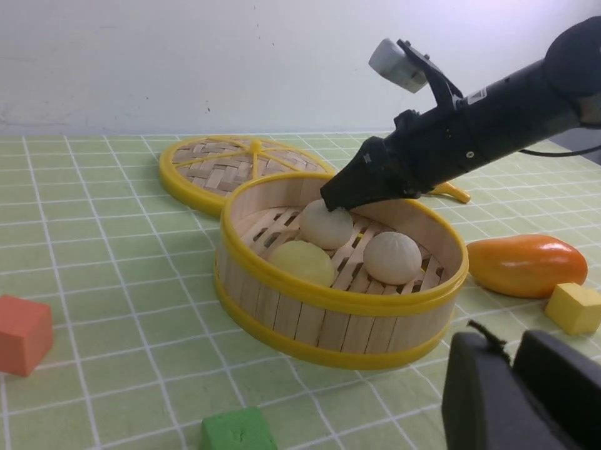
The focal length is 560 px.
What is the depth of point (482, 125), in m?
0.41
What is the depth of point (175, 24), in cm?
73.5
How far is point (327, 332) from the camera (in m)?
0.42
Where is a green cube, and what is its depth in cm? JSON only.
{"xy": [236, 429], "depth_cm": 32.2}
